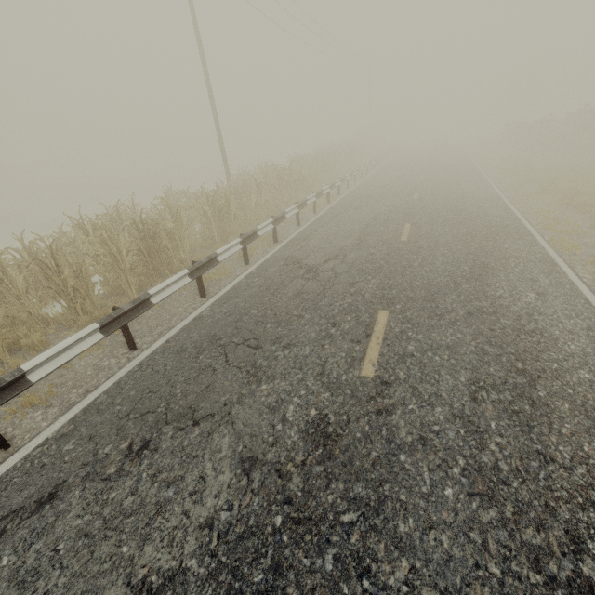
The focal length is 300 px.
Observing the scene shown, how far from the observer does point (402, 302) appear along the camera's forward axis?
5723 mm

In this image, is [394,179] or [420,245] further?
[394,179]

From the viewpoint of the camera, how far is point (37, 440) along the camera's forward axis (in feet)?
12.1

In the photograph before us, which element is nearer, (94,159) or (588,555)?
(588,555)

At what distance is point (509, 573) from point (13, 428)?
5.79m

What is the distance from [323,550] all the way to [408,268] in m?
5.91

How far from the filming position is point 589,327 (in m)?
4.86

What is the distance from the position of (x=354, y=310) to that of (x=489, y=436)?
285 cm

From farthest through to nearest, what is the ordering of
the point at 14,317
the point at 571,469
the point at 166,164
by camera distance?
1. the point at 166,164
2. the point at 14,317
3. the point at 571,469

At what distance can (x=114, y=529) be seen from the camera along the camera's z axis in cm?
269

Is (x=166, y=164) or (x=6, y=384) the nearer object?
(x=6, y=384)

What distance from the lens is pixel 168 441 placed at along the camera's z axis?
3.46m

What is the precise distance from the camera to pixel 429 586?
221 cm

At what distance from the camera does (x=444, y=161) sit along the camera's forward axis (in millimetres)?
25219

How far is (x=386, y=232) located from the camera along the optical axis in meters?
9.48

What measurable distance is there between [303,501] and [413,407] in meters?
1.68

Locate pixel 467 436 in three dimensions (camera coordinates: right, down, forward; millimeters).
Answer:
(1847, 1513, 3238)

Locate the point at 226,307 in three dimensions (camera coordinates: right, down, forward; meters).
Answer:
(-1.48, 0.20, 6.19)

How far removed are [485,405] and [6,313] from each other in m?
8.48

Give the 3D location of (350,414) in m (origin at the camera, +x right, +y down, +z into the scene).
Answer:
(0.63, 1.40, 3.57)

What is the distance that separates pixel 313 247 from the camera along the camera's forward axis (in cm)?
888

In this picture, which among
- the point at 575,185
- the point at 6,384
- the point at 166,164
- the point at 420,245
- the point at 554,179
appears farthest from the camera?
the point at 166,164

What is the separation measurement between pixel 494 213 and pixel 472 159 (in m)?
19.5
